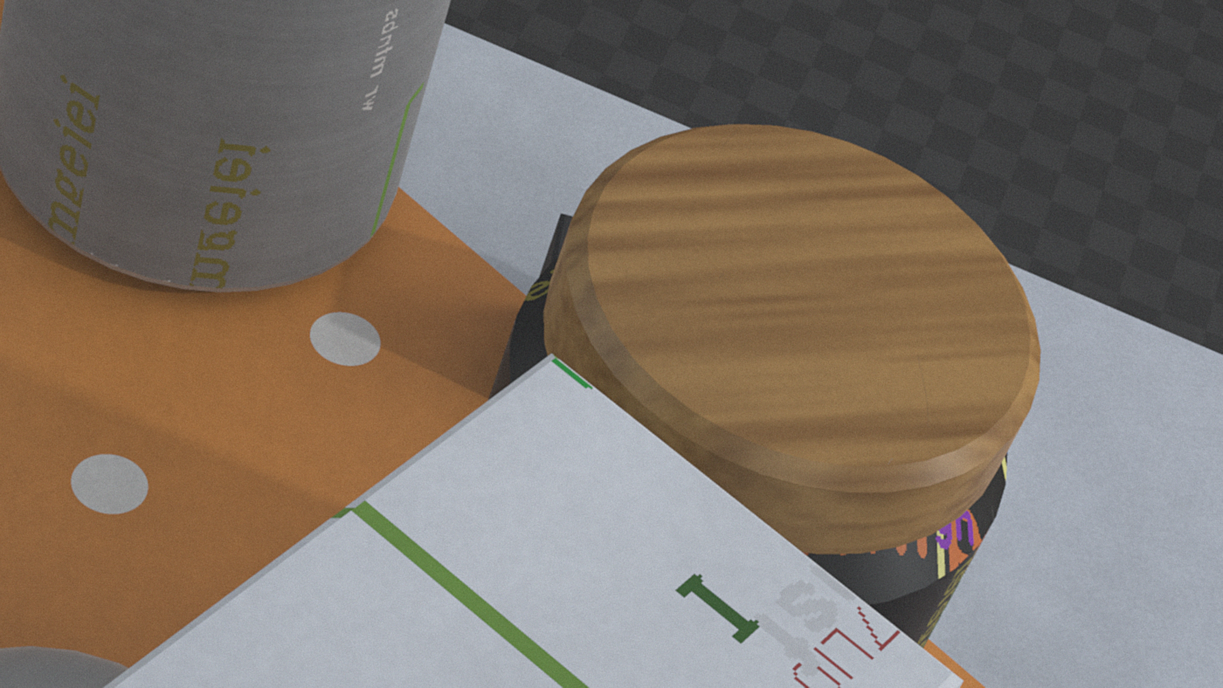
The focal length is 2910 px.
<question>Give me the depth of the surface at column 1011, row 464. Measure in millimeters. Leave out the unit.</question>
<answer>473</answer>
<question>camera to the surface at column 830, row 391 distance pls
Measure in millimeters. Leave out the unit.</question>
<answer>322</answer>
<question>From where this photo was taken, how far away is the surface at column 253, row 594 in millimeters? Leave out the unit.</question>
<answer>193</answer>
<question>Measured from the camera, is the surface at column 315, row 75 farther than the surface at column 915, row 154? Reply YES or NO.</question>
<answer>NO</answer>
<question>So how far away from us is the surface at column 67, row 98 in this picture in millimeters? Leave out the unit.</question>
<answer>428</answer>
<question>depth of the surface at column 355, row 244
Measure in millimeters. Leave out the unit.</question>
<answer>459</answer>
